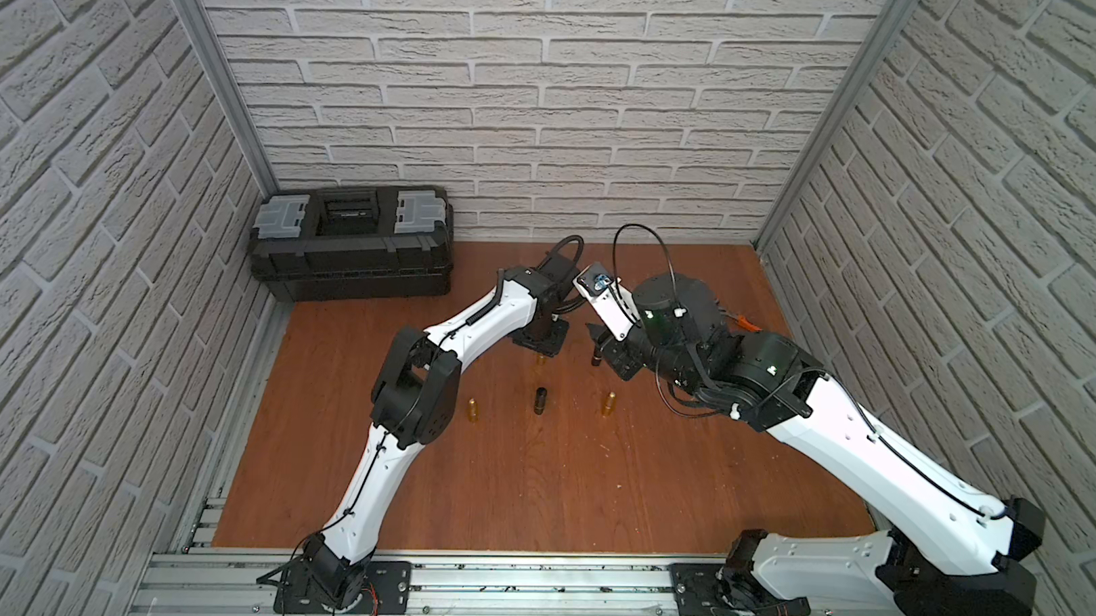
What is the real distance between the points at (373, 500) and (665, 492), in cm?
51.0
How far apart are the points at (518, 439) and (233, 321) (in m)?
0.626
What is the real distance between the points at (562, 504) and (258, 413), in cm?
59.9
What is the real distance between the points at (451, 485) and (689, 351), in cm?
55.1
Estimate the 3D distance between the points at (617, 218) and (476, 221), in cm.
35.0
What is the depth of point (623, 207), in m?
1.199
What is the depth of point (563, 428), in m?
0.926
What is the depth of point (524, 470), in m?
0.877
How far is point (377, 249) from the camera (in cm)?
98.5
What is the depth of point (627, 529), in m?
0.815
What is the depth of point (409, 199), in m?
1.058
